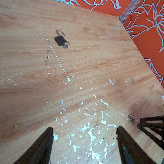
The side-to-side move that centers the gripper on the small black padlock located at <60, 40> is 78 mm to the left.
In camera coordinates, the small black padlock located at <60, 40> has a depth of 316 mm.
